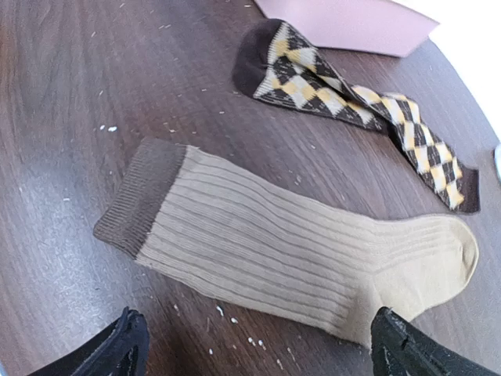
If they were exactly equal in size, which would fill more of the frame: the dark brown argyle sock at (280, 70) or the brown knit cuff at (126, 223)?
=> the brown knit cuff
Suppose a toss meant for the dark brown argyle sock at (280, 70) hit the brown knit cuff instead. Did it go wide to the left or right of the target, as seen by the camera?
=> left
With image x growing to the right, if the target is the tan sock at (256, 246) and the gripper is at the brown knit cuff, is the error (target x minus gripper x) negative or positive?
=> positive
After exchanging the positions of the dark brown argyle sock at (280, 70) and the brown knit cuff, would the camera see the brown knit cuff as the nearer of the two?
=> no
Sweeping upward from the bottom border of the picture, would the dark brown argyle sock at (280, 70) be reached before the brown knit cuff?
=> no
